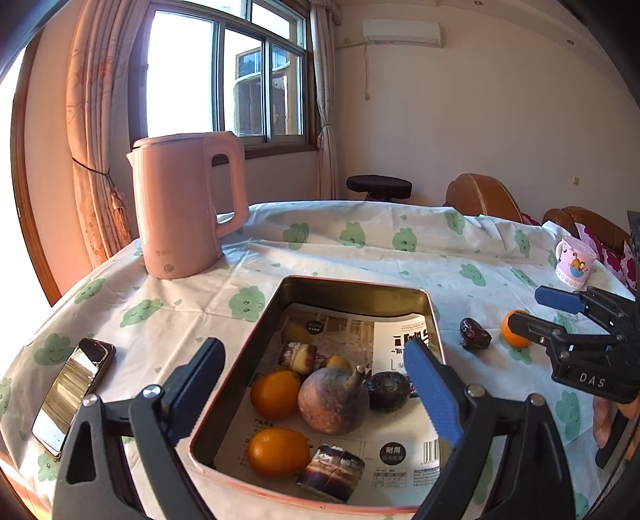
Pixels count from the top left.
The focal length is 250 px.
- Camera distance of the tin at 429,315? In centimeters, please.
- 20.4 centimeters
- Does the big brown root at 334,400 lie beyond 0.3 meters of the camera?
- no
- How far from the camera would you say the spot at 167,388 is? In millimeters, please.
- 70 millimeters
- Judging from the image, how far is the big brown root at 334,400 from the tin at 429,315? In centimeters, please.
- 12.3 centimeters
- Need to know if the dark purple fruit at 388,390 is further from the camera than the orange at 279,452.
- yes
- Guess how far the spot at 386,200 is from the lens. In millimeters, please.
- 2007 millimeters
